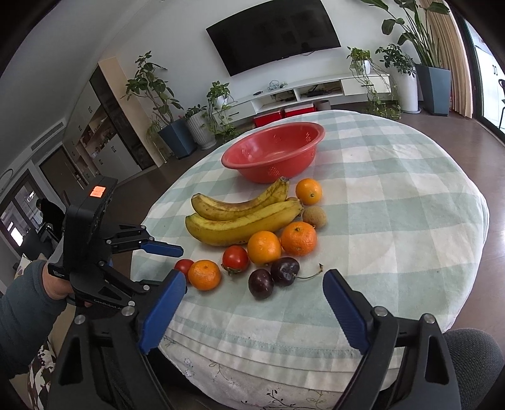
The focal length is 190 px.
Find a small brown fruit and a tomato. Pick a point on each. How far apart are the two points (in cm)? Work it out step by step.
Small brown fruit: at (314, 215), depth ≈ 21.5 cm
Tomato: at (235, 259), depth ≈ 21.0 cm
Gap across the image ≈ 10.2 cm
Depth gap = 21.5 − 21.0 = 0.5 cm
Straight-line distance = √(gap across the image² + depth gap²) = √(10.2² + 0.5²) = 10.2 cm
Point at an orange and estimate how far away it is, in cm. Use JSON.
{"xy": [204, 273], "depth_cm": 20.7}
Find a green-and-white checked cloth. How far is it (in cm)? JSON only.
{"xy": [406, 231], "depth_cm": 16.6}
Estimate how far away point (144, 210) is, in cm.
188.8
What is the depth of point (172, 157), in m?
2.920
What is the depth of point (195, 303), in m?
0.207
